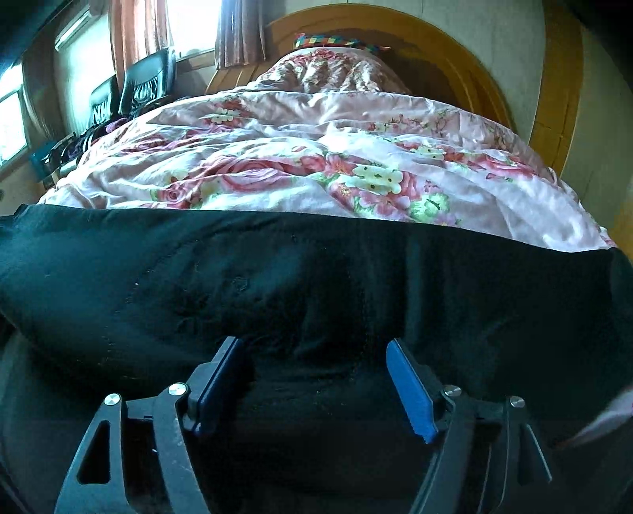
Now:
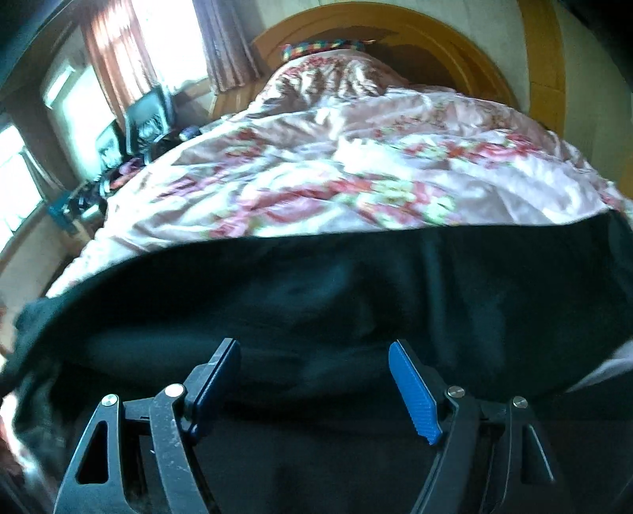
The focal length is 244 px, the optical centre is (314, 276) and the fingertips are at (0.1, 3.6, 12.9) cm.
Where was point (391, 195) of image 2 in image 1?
[374, 181]
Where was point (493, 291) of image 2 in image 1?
[483, 303]
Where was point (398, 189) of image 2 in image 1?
[384, 177]
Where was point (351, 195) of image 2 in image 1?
[327, 175]
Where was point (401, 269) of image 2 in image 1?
[378, 262]
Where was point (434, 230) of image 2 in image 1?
[421, 227]
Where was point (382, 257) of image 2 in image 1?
[356, 247]
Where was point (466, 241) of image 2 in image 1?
[458, 246]
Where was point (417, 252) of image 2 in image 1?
[399, 248]
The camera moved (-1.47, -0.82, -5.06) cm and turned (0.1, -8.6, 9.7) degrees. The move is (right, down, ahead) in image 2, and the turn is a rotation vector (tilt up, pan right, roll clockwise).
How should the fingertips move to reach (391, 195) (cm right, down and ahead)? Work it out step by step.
Same point in image 1: (374, 181)
Lens distortion: small
Corrected for the turn = (374, 181) rotated by (-0.1, 8.6, -9.7) degrees = (396, 165)
Shift in y = 165 - 195 = -30 px
Pixels from centre = 165 - 276 = -111 px
Depth = (focal length × move down - pixels from centre × move ahead) / shift = (244 × (-0.82) - (-111) × (-5.06)) / (-30) = (-200.08 - 561.66) / (-30) = -761.74 / (-30) = 25.4 cm
Right of the camera ≈ 8.6 cm
Down from the camera ≈ -9.2 cm
From the fingertips = (right, down, depth) - fingertips = (8.6, -9.2, 25.4) - (0.1, 3.6, 12.9) = (8.5, -12.8, 12.5) cm
Between the fingers? no
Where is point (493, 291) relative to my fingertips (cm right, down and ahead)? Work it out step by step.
Same point in image 1: (483, 303)
Lens distortion: noticeable, but triangulation still works here
Corrected for the turn = (483, 303) rotated by (-0.1, 8.6, -9.7) degrees = (546, 271)
Shift in x = 546 - 493 = 53 px
Pixels from centre = 546 - 314 = 232 px
Depth = (focal length × move right - pixels from centre × move ahead) / shift = (244 × (-1.47) - 232 × (-5.06)) / 53 = (-358.68 - (-1173.92)) / 53 = 815.24 / 53 = 15.4 cm
Right of the camera ≈ 14.1 cm
Down from the camera ≈ 1.2 cm
From the fingertips = (right, down, depth) - fingertips = (14.1, 1.2, 15.4) - (0.1, 3.6, 12.9) = (14.0, -2.4, 2.5) cm
Between the fingers? no
